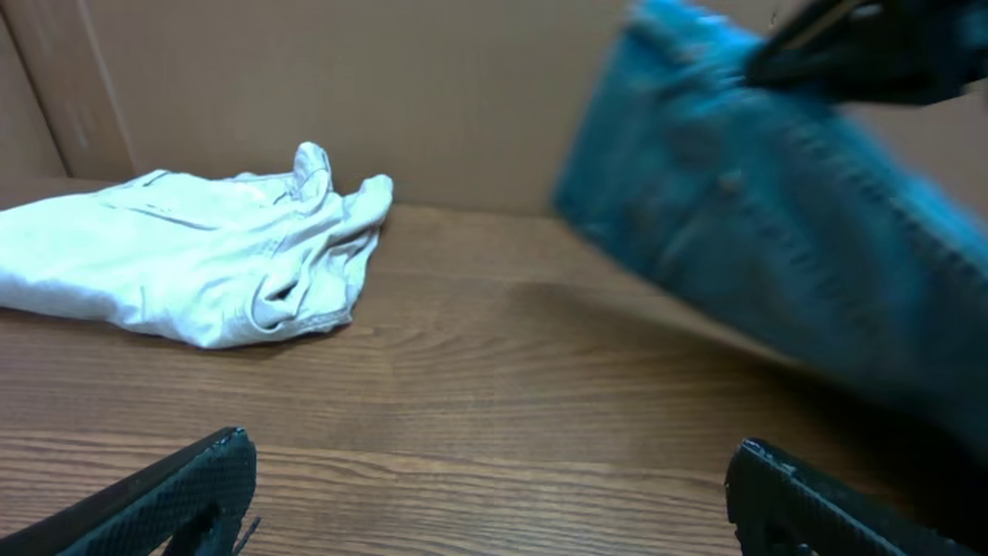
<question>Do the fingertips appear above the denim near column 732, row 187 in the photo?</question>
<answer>no</answer>
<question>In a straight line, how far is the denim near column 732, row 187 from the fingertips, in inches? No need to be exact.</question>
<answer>10</answer>
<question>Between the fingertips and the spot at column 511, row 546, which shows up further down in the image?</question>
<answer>the spot at column 511, row 546</answer>
